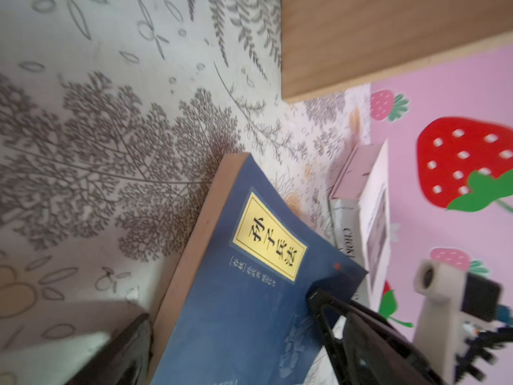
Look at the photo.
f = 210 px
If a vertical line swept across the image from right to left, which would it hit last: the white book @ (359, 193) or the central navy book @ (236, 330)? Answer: the central navy book
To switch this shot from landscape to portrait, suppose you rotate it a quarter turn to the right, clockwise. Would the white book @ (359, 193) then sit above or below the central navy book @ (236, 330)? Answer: below
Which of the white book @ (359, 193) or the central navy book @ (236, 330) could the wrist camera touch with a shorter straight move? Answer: the central navy book
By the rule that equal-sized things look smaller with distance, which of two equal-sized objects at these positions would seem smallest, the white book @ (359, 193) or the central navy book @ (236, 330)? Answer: the white book
